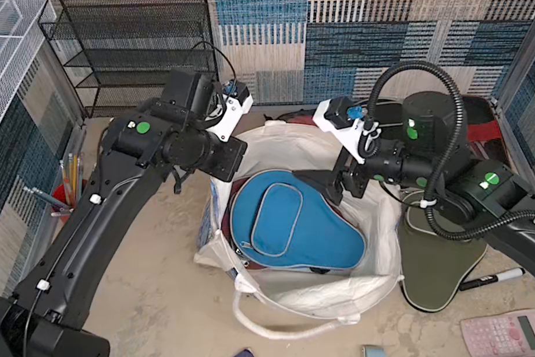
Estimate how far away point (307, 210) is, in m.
0.892
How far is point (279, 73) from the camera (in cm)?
118.6
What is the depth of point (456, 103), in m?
0.467
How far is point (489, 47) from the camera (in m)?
1.136
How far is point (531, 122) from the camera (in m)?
1.141
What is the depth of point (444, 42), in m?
1.125
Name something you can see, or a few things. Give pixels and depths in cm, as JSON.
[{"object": "pink calculator", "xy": [511, 335], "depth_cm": 83.0}]
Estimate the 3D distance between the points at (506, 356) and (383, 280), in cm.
32.7
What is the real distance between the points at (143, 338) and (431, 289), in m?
0.574
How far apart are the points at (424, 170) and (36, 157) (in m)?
0.920
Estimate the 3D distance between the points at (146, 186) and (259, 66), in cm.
73.7
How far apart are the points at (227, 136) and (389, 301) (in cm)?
49.6
